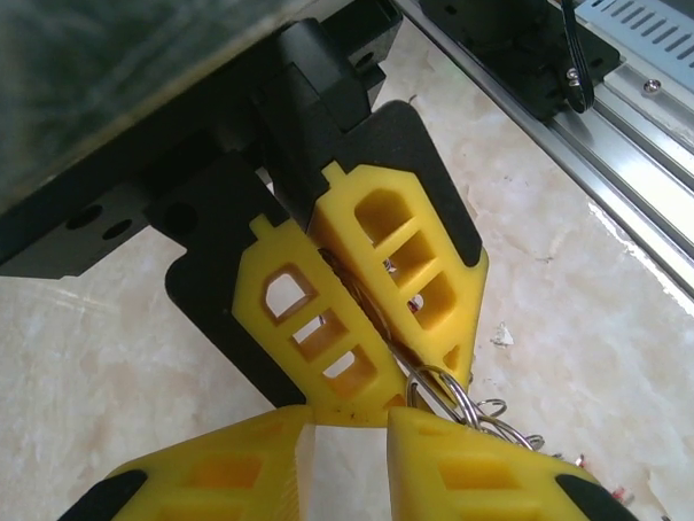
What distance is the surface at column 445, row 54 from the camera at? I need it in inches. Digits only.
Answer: 16.4
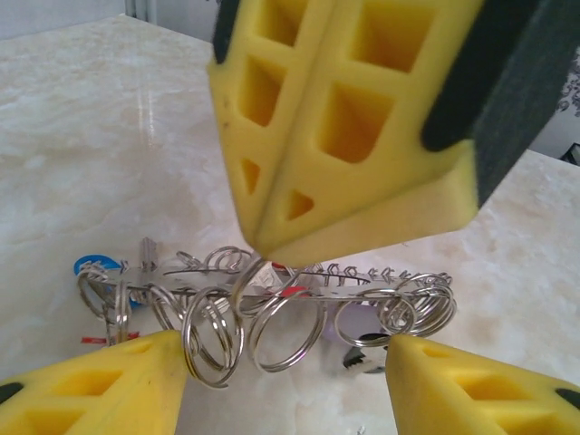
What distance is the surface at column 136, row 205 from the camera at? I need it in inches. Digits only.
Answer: 9.9
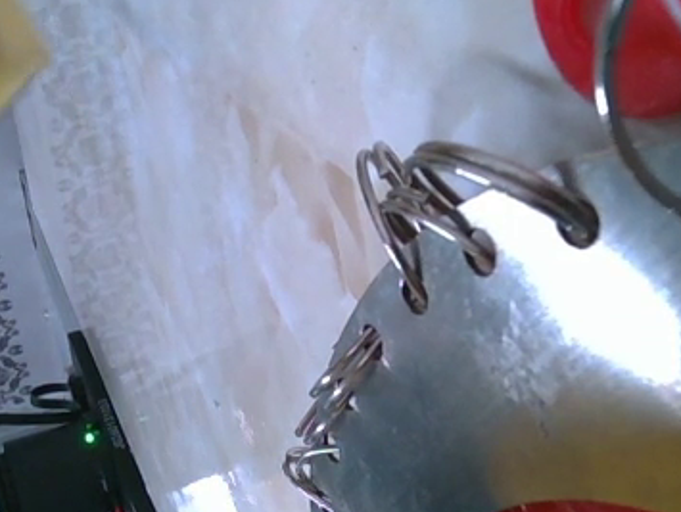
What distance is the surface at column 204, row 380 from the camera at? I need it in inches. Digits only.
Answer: 8.8
